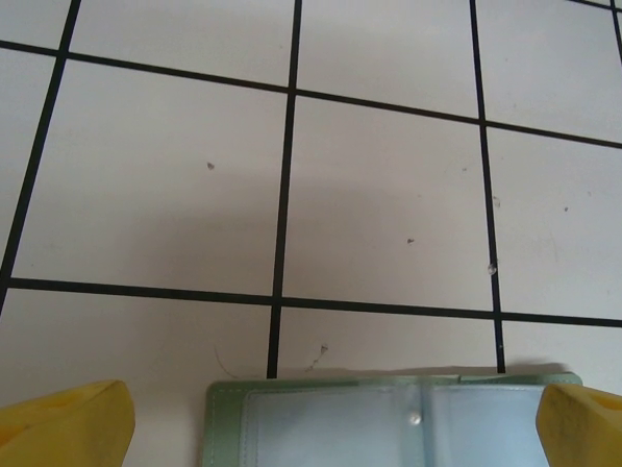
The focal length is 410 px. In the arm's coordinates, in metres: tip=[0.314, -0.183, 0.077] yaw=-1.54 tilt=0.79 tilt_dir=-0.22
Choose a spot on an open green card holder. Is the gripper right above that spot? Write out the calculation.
Open green card holder: at (311, 453)
Going straight down, the gripper lands at: (290, 392)
Offset right in the picture ≈ 0.007 m
Offset up in the picture ≈ -0.022 m
Picture right, in the arm's axes = (cos(yaw), sin(yaw)) = (cos(-1.54), sin(-1.54)) = (0.031, -1.000)
Picture up, in the arm's axes = (-sin(yaw), cos(yaw)) = (1.000, 0.031)
Move = offset right × picture right + offset up × picture up = 0.007 × (0.031, -1.000) + (-0.022) × (1.000, 0.031) = (-0.022, -0.008) m
New position = tip + move = (0.314, -0.183) + (-0.022, -0.008) = (0.292, -0.191) m
Length of the move = √((-0.022)² + (-0.008)²) = 0.023 m
Lined up (within 0.02 m)? 0.023 ≥ 0.02, so no
